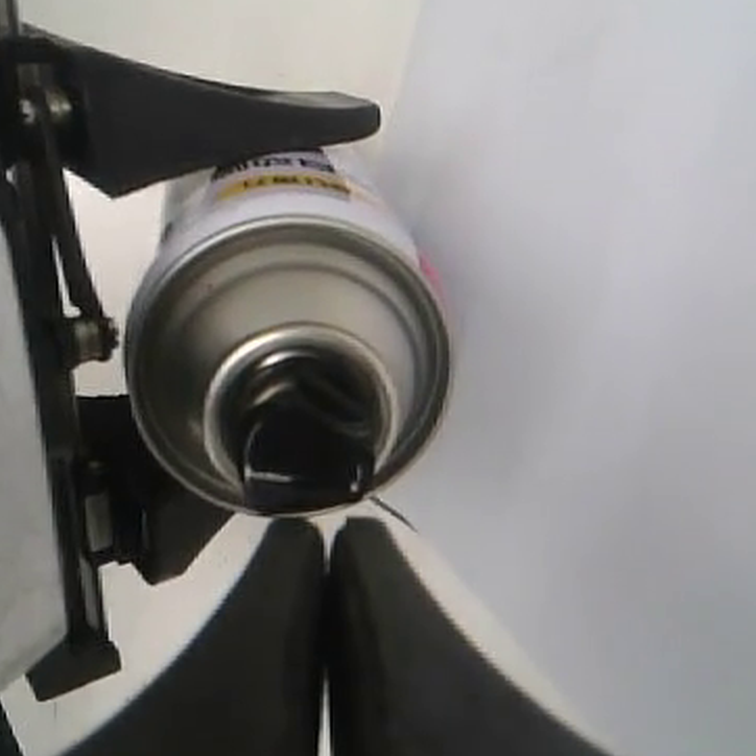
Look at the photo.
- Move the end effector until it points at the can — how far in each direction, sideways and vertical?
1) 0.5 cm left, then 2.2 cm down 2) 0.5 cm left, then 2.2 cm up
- 2
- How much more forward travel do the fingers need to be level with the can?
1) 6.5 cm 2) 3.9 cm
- 2
